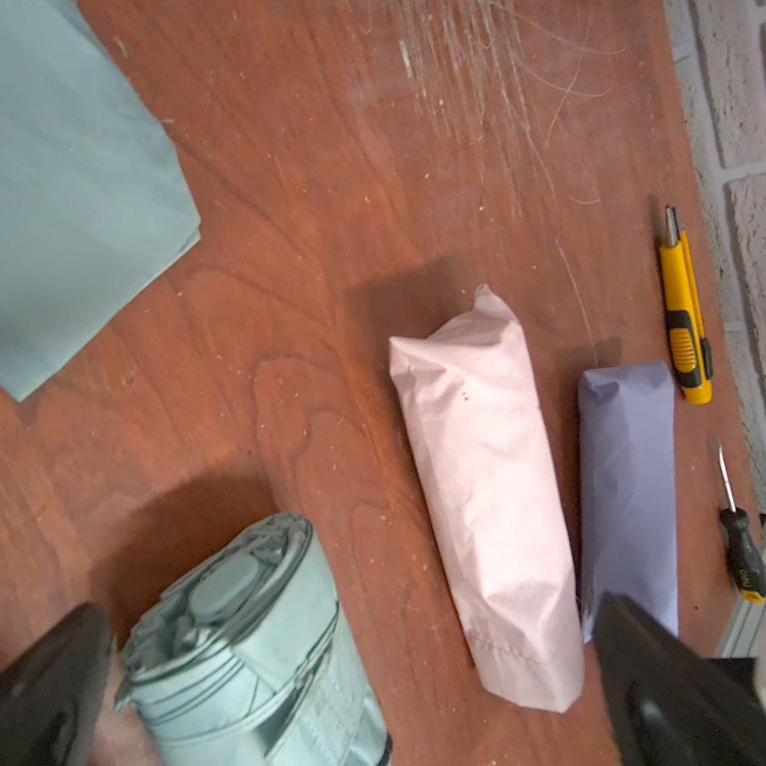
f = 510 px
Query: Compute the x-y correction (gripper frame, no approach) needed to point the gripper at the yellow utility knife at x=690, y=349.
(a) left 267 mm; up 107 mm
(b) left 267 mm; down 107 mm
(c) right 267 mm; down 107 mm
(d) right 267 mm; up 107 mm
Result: c
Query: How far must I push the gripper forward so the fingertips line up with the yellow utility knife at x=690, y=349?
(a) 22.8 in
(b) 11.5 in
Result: b
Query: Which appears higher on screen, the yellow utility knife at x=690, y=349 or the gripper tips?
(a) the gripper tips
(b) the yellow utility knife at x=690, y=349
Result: b
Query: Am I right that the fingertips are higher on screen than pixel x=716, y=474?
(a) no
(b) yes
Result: a
